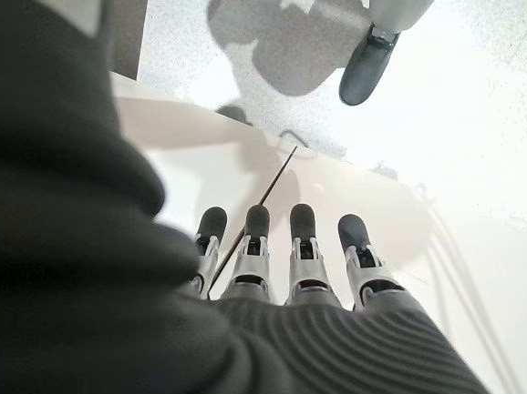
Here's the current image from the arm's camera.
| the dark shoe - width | 6.3 centimeters |
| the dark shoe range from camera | 47.9 centimeters |
